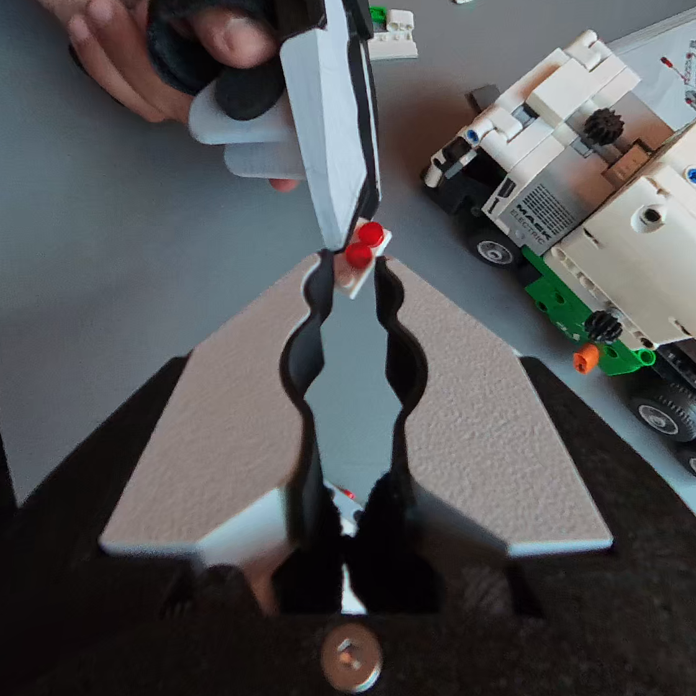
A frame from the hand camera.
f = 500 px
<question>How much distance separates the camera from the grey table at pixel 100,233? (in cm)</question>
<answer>23.9 centimeters, roughly.</answer>
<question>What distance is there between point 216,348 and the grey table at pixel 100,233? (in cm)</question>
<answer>Close to 17.8 centimeters.</answer>
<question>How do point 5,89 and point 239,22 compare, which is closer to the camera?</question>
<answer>That's point 239,22.</answer>
